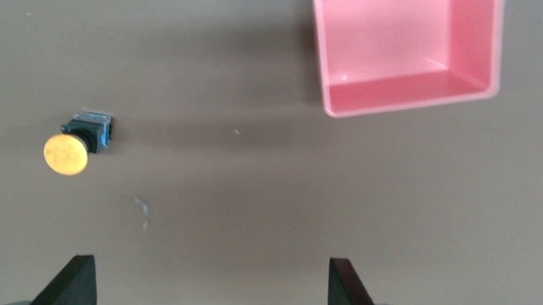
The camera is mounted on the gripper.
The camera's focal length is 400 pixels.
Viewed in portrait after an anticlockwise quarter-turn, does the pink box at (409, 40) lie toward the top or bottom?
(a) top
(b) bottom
(a) top

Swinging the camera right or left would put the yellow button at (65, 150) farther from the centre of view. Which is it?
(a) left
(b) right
(b) right

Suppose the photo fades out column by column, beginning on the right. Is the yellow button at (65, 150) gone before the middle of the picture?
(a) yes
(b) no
(b) no

